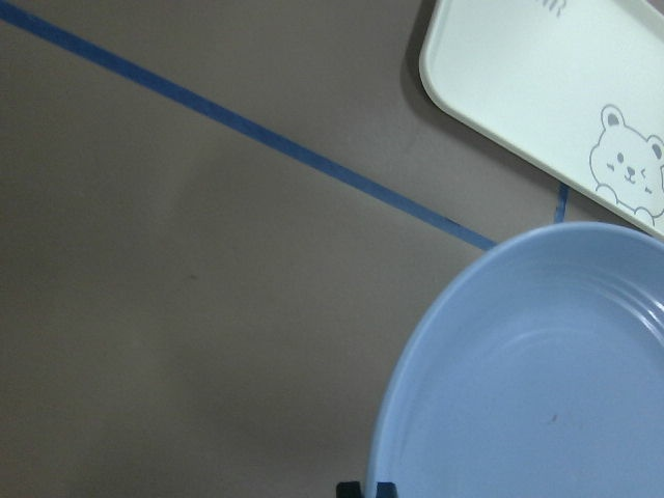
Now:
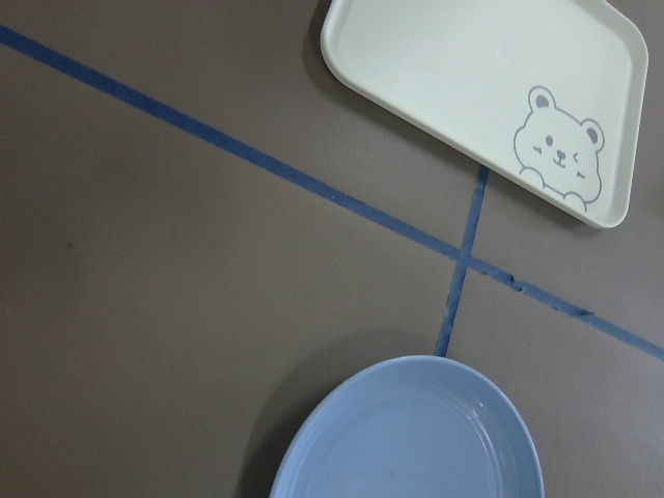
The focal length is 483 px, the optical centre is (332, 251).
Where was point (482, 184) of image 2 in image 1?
[563, 201]
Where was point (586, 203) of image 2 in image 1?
[654, 218]
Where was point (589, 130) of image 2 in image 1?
[654, 146]
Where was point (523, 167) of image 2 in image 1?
[598, 184]
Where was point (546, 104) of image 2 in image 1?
[616, 122]
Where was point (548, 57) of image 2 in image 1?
[617, 75]
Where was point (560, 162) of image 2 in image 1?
[630, 178]
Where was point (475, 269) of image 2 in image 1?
hidden
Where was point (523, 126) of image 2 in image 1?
[597, 144]
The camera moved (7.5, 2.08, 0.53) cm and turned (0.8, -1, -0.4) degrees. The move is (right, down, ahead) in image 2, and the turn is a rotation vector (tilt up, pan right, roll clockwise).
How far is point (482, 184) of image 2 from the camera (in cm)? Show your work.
Match in image 1: (563, 201)
Lens distortion: small
Without the rotation = (563, 201) rotated by (-0.8, 1, 0.4) degrees = (573, 209)
Shift in x = 573 − 482 = 91 px
Pixels from centre = 573 − 332 = 241 px
Depth = (focal length × move right − pixels from centre × move ahead) ÷ shift = (483 × 7.5 − 241 × 0.53) ÷ 91 = (3622.5 − 127.73) ÷ 91 = 3494.77 ÷ 91 = 38.4 cm
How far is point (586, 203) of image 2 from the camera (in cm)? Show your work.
Match in image 1: (654, 218)
Lens distortion: small
Without the rotation = (654, 218) rotated by (-0.8, 1, 0.4) degrees = (666, 227)
Shift in x = 666 − 586 = 80 px
Pixels from centre = 666 − 332 = 334 px
Depth = (focal length × move right − pixels from centre × move ahead) ÷ shift = (483 × 7.5 − 334 × 0.53) ÷ 80 = (3622.5 − 177.02) ÷ 80 = 3445.48 ÷ 80 = 43.1 cm
